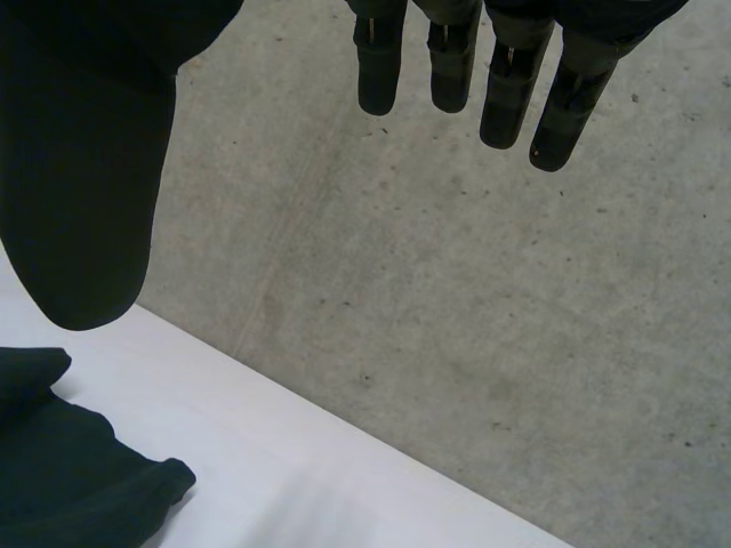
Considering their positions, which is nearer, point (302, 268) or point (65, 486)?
point (65, 486)

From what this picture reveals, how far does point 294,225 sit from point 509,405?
421mm

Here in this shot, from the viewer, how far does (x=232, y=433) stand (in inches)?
22.30

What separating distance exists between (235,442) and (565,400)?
0.455 meters

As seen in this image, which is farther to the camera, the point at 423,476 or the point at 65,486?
the point at 423,476

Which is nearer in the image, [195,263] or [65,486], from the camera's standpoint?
[65,486]

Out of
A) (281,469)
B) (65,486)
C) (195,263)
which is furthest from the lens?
(195,263)

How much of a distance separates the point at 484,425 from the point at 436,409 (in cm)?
7.3

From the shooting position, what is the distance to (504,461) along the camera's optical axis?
0.661m

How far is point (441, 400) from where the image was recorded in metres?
0.674

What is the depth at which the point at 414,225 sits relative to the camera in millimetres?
664

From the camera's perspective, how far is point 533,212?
629 mm

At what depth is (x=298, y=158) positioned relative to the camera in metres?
0.693

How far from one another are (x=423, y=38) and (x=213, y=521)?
661 mm

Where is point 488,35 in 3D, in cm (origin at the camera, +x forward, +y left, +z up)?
(62.4, -17.7, 32.8)

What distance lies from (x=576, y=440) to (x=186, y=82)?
0.808 metres

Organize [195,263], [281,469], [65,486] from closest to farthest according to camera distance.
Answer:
[65,486] → [281,469] → [195,263]

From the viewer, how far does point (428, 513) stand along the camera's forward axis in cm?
58.0

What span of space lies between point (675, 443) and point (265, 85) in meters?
0.787

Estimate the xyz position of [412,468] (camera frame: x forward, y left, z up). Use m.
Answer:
(0.657, -0.075, -0.291)

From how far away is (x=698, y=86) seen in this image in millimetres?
576

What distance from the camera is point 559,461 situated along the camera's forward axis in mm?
645

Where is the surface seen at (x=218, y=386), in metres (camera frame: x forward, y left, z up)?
(0.644, 0.205, -0.167)
